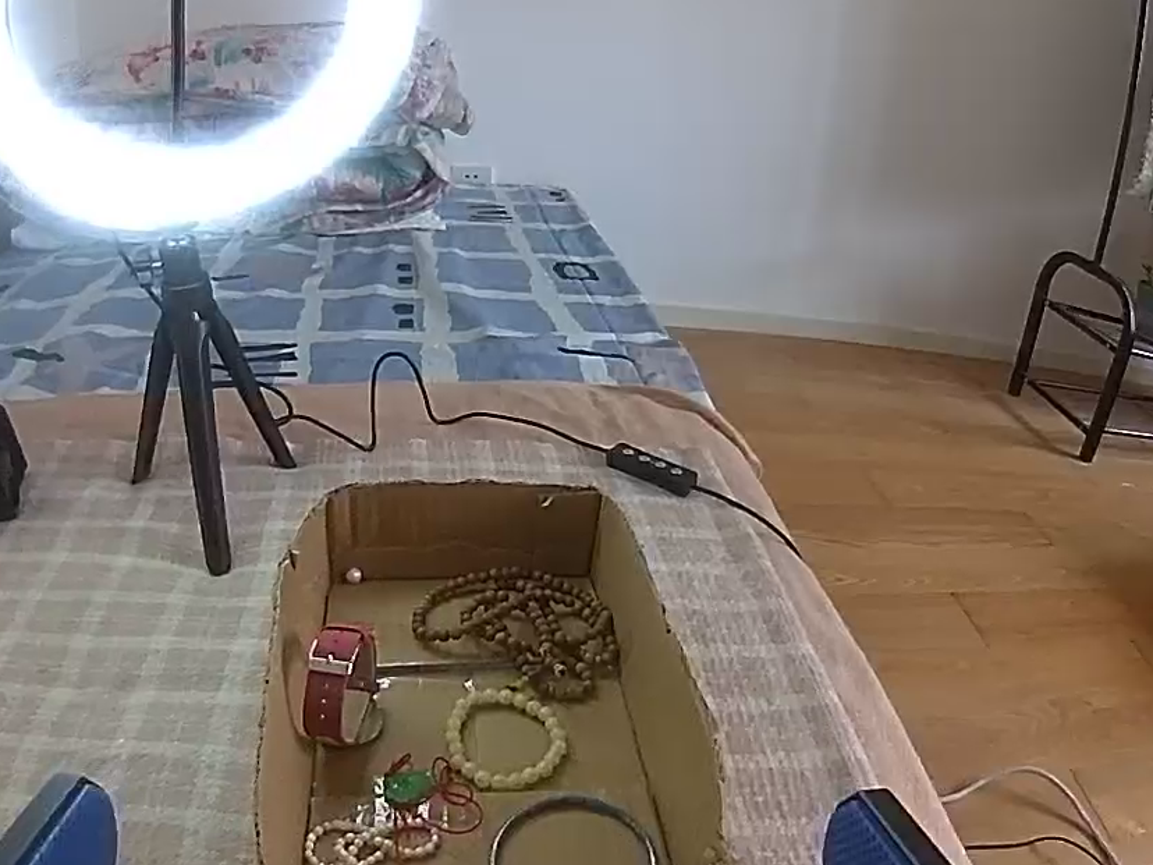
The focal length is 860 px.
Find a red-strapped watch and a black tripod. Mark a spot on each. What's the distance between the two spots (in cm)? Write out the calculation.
Red-strapped watch: at (343, 656), depth: about 36.6 cm
Black tripod: at (188, 329), depth: about 49.4 cm
Gap in the image plane: about 21.2 cm
Depth gap = 49.4 - 36.6 = 12.8 cm
Total distance = sqrt(gap in the image plane^2 + depth gap^2) = sqrt(21.2^2 + 12.8^2) = 24.8 cm
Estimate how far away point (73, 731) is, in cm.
39.3
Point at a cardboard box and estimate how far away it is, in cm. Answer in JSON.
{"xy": [645, 744], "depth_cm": 38.8}
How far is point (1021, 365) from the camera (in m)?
1.65
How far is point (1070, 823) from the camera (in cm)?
72.0
